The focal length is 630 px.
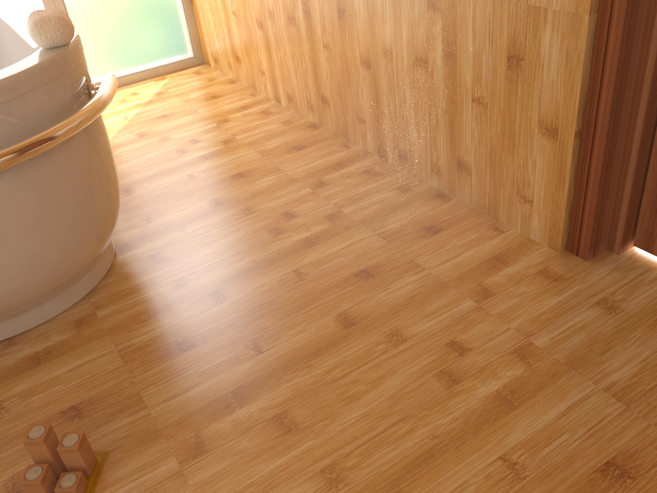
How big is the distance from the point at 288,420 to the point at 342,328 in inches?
12.5

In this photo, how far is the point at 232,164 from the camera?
251 cm

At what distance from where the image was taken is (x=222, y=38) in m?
3.32

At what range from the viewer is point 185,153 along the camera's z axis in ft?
8.71

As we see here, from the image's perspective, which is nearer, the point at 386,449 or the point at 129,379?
the point at 386,449

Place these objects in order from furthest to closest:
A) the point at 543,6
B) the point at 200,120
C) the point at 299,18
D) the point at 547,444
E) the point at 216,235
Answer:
1. the point at 200,120
2. the point at 299,18
3. the point at 216,235
4. the point at 543,6
5. the point at 547,444

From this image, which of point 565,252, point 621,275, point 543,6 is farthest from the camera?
point 565,252

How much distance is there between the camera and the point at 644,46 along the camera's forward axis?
1.47 metres

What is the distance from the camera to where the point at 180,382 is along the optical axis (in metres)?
1.53

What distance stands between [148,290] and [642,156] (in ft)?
4.58

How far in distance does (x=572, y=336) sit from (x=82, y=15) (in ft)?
9.59

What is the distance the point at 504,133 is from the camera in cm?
181

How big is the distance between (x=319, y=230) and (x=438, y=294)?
1.65ft

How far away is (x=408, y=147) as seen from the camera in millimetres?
2242

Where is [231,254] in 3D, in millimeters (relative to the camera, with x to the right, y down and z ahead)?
(-302, 25, 1972)

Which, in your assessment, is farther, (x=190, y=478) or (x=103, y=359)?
(x=103, y=359)

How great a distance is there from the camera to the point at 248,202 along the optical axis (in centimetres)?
224

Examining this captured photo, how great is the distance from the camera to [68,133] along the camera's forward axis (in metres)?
1.45

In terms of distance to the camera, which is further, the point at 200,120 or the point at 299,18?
the point at 200,120

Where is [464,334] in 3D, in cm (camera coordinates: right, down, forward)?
(34, 22, 156)

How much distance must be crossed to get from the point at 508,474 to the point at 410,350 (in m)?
0.40

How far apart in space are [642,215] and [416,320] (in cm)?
68

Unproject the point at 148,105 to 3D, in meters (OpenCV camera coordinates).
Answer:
(-0.90, -0.71, 3.19)
